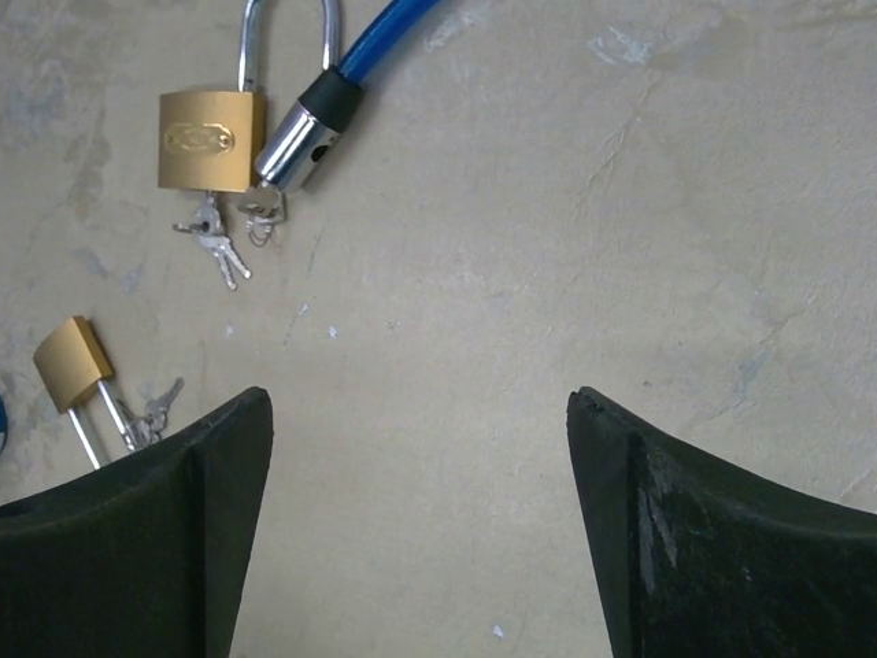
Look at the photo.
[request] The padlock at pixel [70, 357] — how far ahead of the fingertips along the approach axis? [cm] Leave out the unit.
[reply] 14.8
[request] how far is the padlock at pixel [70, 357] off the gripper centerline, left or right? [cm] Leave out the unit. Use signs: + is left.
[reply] +22.9
